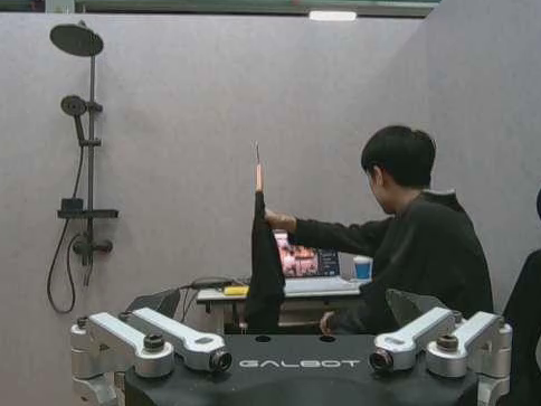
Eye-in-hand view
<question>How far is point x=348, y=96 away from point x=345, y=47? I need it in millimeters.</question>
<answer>About 280 mm, straight-line.</answer>
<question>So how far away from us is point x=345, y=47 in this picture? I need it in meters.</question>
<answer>The camera is 2.412 m from point x=345, y=47.</answer>
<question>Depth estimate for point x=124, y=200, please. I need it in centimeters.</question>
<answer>Roughly 223.7 cm.</answer>
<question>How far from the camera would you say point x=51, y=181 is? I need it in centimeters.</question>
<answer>It's 220.5 cm away.</answer>
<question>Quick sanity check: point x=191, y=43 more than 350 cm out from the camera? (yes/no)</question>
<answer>No.</answer>
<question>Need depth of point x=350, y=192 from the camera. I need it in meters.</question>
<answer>Approximately 2.358 m.</answer>
